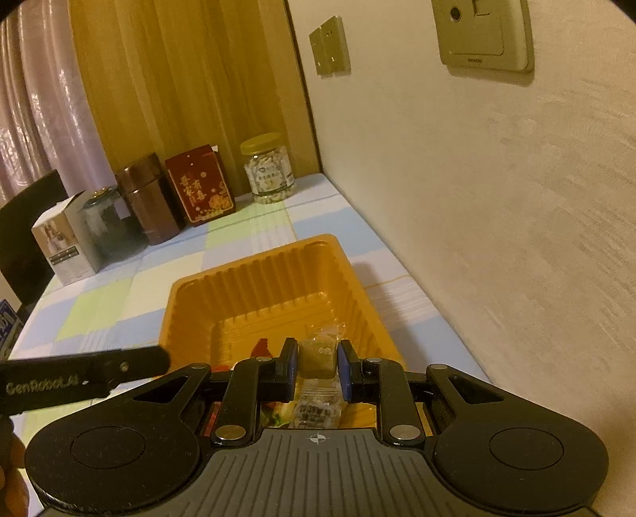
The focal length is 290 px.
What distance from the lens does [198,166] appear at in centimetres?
55.5

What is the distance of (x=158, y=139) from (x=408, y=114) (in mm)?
585

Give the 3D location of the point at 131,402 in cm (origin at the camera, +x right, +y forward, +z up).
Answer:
(-4.7, 6.0, -3.2)

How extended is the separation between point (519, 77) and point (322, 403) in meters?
0.273

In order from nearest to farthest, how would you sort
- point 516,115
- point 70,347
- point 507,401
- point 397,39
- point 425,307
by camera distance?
point 507,401 < point 516,115 < point 397,39 < point 425,307 < point 70,347

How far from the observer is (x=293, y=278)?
367 millimetres

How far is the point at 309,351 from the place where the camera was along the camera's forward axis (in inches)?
5.10

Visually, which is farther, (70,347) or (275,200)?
(275,200)

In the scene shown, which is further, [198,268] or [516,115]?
[198,268]

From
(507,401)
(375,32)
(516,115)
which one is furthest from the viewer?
(375,32)

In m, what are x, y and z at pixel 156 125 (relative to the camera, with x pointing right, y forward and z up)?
(-0.372, 0.551, 0.347)

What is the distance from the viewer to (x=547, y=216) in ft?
0.434

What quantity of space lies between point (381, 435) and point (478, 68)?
20.5 cm

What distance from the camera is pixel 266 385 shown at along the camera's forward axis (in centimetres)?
8.8

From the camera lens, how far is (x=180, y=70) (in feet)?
1.619

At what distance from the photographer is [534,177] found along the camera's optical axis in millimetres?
133

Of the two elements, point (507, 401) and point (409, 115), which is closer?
point (507, 401)

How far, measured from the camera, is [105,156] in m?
0.560

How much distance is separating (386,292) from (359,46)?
0.310 metres

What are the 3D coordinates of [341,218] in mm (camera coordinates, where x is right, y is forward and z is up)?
(44, 522, 102)

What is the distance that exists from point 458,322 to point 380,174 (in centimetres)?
21.6

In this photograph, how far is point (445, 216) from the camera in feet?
0.829

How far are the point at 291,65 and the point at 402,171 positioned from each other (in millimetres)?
460
